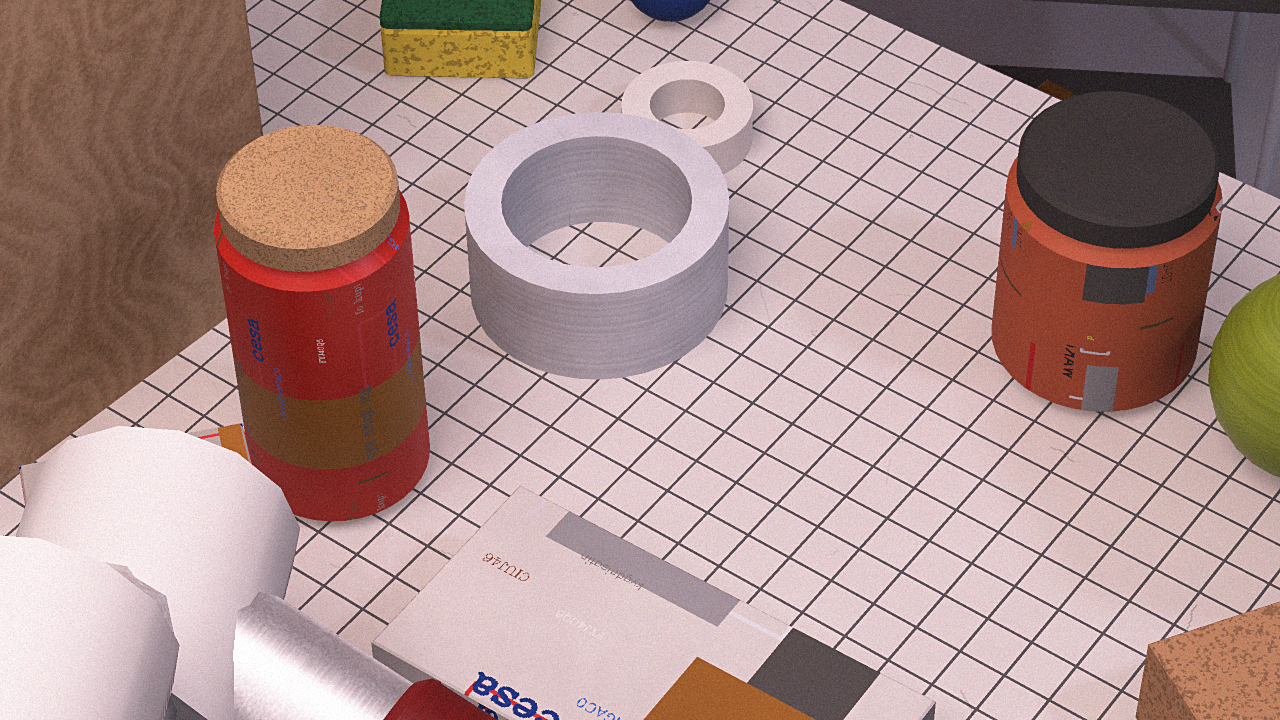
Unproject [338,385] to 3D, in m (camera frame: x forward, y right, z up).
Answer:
(1.101, -0.109, -0.009)

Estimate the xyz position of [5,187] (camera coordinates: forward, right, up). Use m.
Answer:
(1.093, -0.227, 0.062)

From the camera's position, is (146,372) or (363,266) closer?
(363,266)

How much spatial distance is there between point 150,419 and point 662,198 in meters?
0.23

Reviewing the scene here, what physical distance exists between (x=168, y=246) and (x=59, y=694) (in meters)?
0.51

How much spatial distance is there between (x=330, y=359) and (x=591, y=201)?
0.21 metres

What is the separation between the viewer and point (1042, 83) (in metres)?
2.43

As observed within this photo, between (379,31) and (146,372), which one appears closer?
(146,372)

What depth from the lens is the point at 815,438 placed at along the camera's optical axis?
118.8 cm

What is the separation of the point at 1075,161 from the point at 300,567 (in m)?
0.33

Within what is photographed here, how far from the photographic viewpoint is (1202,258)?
114.8 cm

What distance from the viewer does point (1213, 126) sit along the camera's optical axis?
239.7cm

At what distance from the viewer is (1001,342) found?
3.938 feet

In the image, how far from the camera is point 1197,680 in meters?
1.05

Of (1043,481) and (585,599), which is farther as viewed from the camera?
(1043,481)

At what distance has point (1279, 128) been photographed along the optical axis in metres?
2.14

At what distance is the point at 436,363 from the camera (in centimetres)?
121.8
